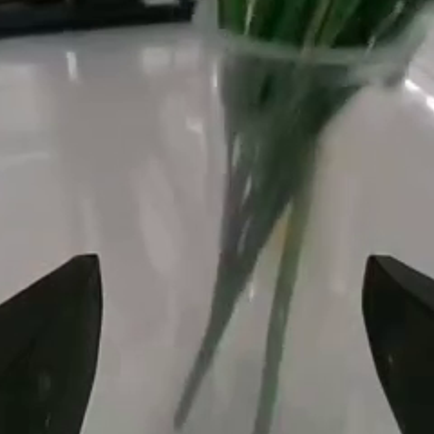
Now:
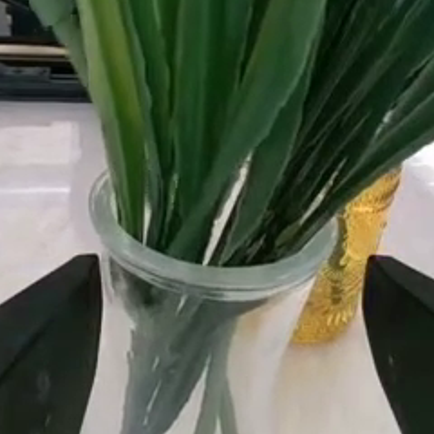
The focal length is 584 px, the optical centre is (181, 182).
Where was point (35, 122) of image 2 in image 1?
[20, 56]
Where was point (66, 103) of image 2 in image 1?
[46, 36]
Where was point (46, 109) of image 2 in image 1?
[28, 43]
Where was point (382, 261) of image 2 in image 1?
on the gripper
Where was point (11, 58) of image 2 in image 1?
out of view
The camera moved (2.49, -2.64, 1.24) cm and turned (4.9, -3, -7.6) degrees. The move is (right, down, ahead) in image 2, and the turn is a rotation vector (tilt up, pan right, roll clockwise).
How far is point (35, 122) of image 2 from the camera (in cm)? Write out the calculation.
In image 1: (20, 56)
Lens distortion: small
With the camera's turn undone = (20, 56) rotated by (-4.9, 3, 7.6) degrees = (69, 91)
Shift in x = 69 − 35 = 34 px
Pixels from centre = 69 − 181 = -112 px
Depth = (focal length × move right − pixels from centre × move ahead) / shift = (584 × 2.49 − (-112) × 1.24) / 34 = (1454.16 − (-138.88)) / 34 = 1593.04 / 34 = 46.9 cm
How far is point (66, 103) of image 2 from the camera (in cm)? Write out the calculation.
In image 1: (46, 36)
Lens distortion: small
With the camera's turn undone = (46, 36) rotated by (-4.9, 3, 7.6) degrees = (97, 75)
Shift in x = 97 − 66 = 31 px
Pixels from centre = 97 − 181 = -84 px
Depth = (focal length × move right − pixels from centre × move ahead) / shift = (584 × 2.49 − (-84) × 1.24) / 31 = (1454.16 − (-104.16)) / 31 = 1558.32 / 31 = 50.3 cm
